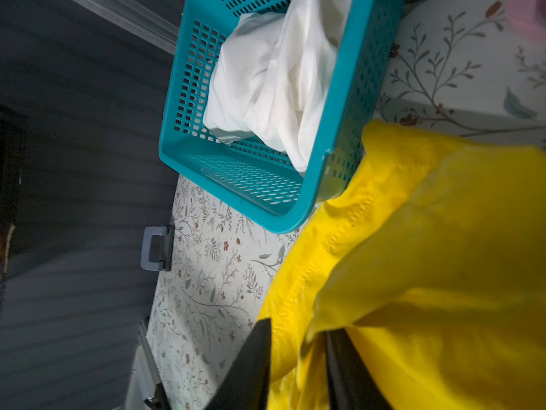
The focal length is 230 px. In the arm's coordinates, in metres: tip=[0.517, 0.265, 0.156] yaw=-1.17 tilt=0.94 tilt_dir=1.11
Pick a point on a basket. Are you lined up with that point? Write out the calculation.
Basket: at (351, 89)
Going straight down, the gripper lands at: (412, 290)
Offset right in the image ≈ 0.008 m, ignoring height (the point only appears left of the landing spot because of the viewpoint)
Offset up in the image ≈ 0.119 m
Image right, in the arm's axes = (cos(yaw), sin(yaw)) = (cos(-1.17), sin(-1.17)) = (0.390, -0.921)
Image up, in the arm's axes = (-sin(yaw), cos(yaw)) = (0.921, 0.390)
Move = offset right * image right + offset up * image up = 0.008 * (0.390, -0.921) + 0.119 * (0.921, 0.390) = (0.113, 0.039) m
Target = tip + move = (0.517, 0.265) + (0.113, 0.039) = (0.630, 0.304) m
Length of the move = sqrt(0.113^2 + 0.039^2) = 0.120 m
Lined up (within 0.02 m)? 0.120 >= 0.02, so no
